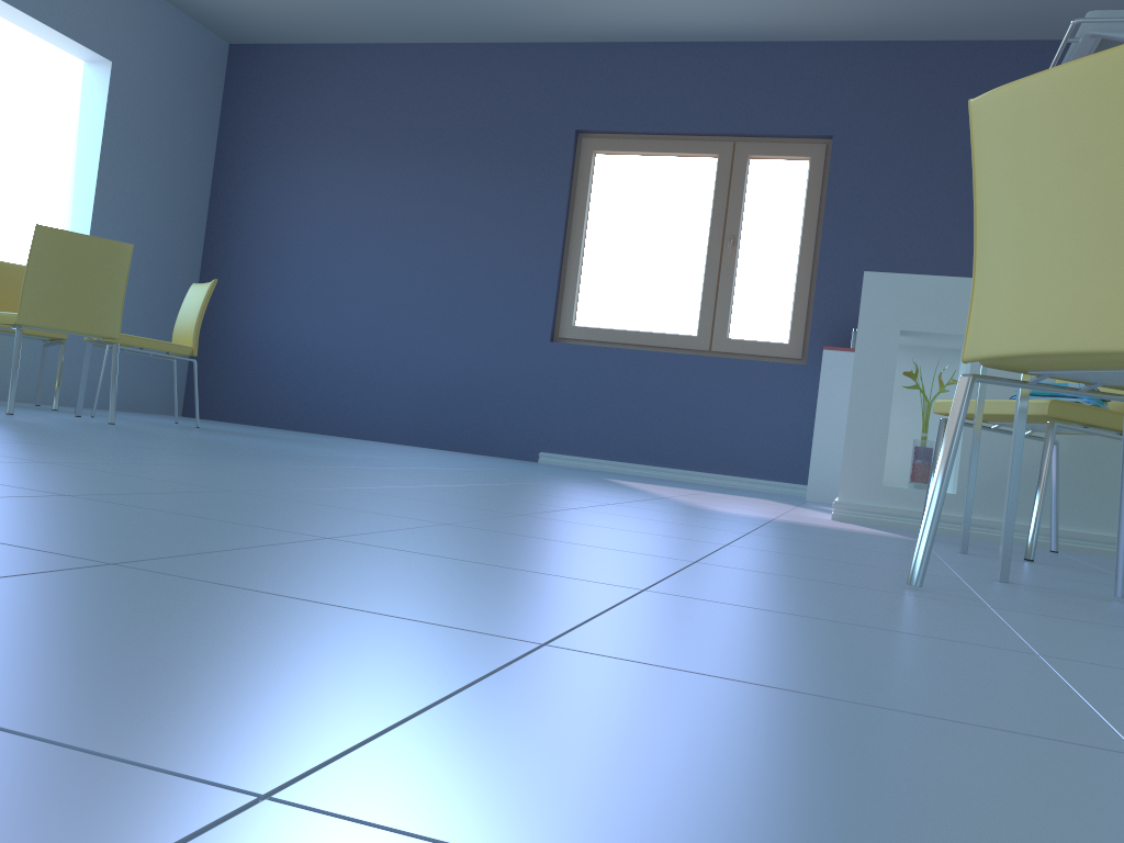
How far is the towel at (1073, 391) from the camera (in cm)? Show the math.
Endpoints: (1037, 389), (1118, 399)
Actual span ~ 20.8 cm
Span in the image = sqrt((1118 - 1037)**2 + (399 - 389)**2) = 82 px
Focal length ~ 970 px
Distance from the camera = focal length * actual span / span in the image = 970 * 20.8 / 82 = 246.0 cm
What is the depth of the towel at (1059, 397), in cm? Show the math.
Endpoints: (1013, 394), (1107, 402)
Actual span ~ 24.3 cm
Span in the image = sqrt((1107 - 1013)**2 + (402 - 394)**2) = 94 px
Distance from the camera = focal length * actual span / span in the image = 970 * 24.3 / 94 = 250.8 cm
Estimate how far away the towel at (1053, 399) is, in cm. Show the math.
Endpoints: (1010, 397), (1108, 404)
Actual span ~ 25.2 cm
Span in the image = sqrt((1108 - 1010)**2 + (404 - 397)**2) = 98 px
Distance from the camera = focal length * actual span / span in the image = 970 * 25.2 / 98 = 249.4 cm
